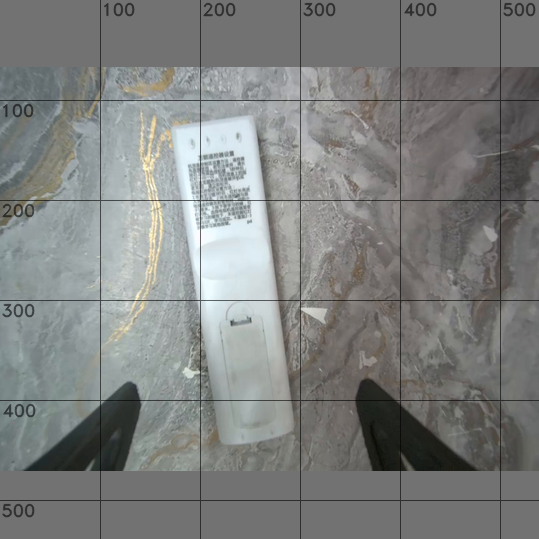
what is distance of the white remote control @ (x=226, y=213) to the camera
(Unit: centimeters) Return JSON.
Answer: {"answer_cm": 13}
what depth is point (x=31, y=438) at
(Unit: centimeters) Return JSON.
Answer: {"answer_cm": 14}
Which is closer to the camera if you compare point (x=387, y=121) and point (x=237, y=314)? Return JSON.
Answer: {"answer": "point (x=237, y=314)"}
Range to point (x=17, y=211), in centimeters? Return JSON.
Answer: {"answer_cm": 12}
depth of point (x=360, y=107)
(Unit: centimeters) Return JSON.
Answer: {"answer_cm": 15}
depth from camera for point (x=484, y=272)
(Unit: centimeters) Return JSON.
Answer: {"answer_cm": 18}
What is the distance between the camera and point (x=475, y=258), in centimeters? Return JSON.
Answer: {"answer_cm": 17}
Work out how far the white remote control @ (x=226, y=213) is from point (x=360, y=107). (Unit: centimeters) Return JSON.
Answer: {"answer_cm": 11}
